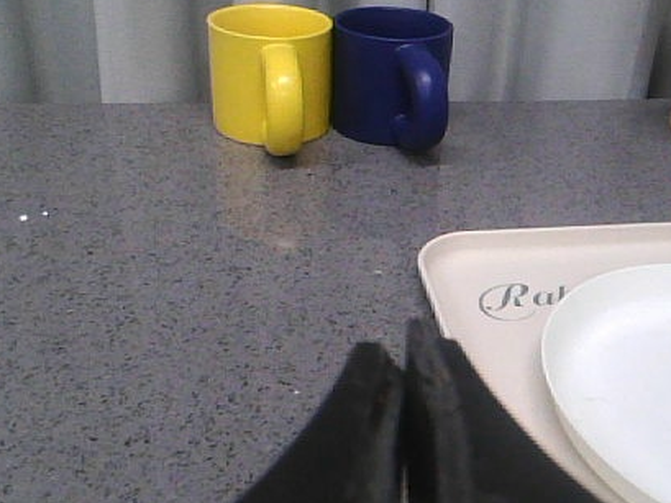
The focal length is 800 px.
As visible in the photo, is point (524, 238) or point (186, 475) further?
point (524, 238)

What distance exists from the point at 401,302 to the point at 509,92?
33.5cm

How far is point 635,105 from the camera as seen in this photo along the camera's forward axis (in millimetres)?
670

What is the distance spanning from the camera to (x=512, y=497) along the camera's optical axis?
7.5 cm

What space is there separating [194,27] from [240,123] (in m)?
0.117

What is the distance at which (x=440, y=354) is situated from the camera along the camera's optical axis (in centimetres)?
11.1

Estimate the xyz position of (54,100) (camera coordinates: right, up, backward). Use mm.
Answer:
(-228, 124, -678)

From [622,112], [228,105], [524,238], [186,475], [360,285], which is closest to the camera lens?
[186,475]

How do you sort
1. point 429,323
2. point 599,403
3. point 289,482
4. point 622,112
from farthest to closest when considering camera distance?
point 622,112 → point 429,323 → point 599,403 → point 289,482

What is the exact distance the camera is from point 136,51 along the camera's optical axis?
630 millimetres

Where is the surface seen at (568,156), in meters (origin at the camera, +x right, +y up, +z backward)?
(0.171, 0.070, -0.578)

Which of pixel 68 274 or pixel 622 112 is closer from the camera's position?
pixel 68 274

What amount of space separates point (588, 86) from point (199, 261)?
398 millimetres

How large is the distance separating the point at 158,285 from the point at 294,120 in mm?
158

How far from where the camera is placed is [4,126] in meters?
0.603

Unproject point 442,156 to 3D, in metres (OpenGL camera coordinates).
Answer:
(0.077, 0.069, -0.575)

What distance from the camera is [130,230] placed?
0.478 meters

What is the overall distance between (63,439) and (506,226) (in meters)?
0.276

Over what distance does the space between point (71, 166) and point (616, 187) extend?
366 mm

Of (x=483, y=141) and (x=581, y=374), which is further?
(x=483, y=141)

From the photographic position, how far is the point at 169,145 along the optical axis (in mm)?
583

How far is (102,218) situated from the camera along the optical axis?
0.489 metres

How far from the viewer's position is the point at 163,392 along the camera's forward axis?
358mm
